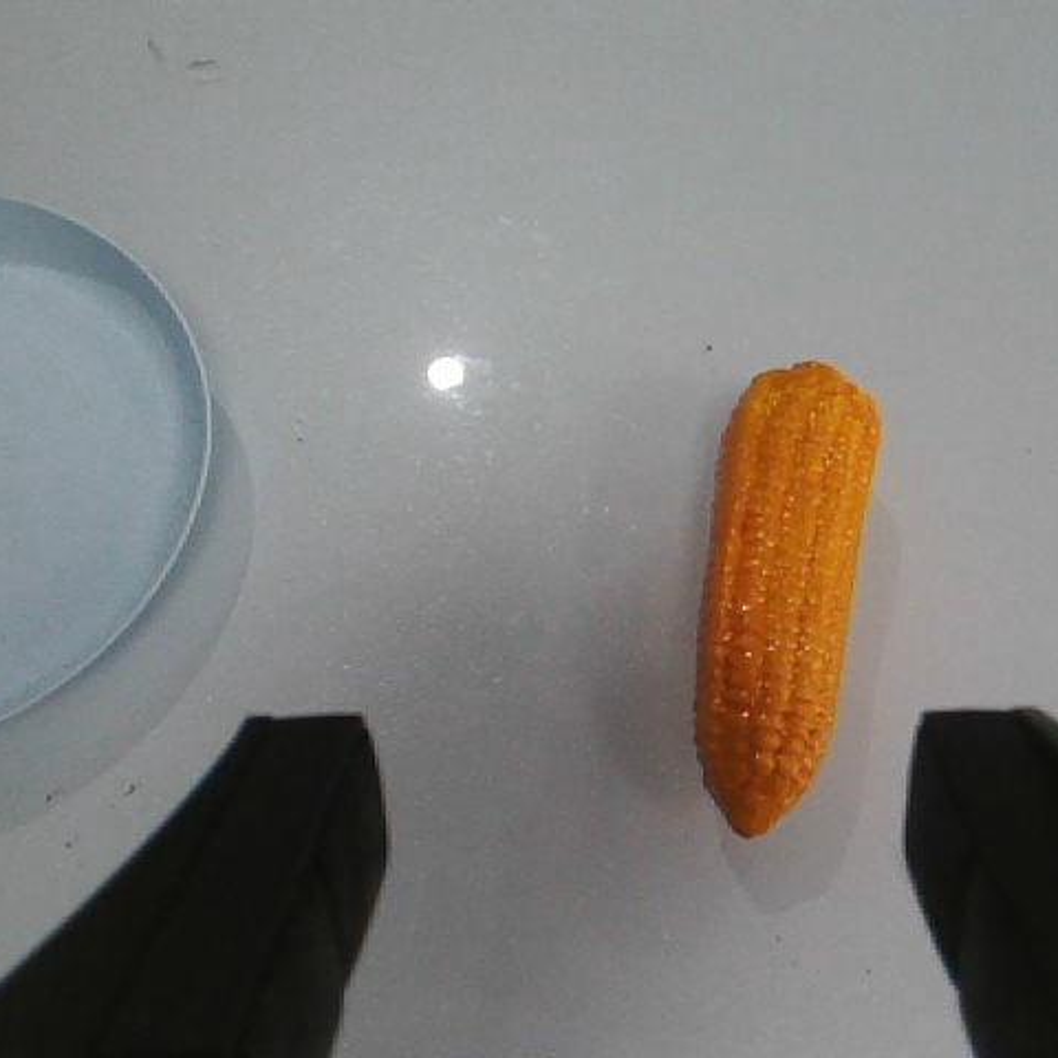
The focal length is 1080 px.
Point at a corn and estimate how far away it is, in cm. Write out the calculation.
Position in the image: (783, 589)
Edge pixels: (738, 831), (814, 363)
Size in the image = sqrt((814 - 738)^2 + (831 - 363)^2) = 474 px
Real size ≈ 13.6 cm
Depth = focal length * real size / size in the image = 1080 * 13.6 / 474 = 31.0 cm
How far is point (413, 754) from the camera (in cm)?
31.7
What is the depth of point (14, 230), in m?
0.393
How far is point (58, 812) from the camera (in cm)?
31.2
